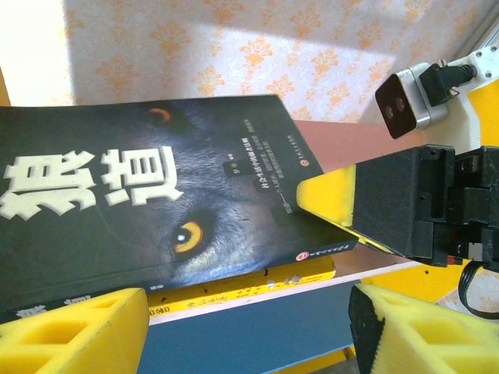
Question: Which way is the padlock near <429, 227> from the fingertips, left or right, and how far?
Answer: Padlock not visible.

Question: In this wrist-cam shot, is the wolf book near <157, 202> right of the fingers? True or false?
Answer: False.

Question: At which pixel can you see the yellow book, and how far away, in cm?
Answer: <257, 284>, 18.4 centimetres

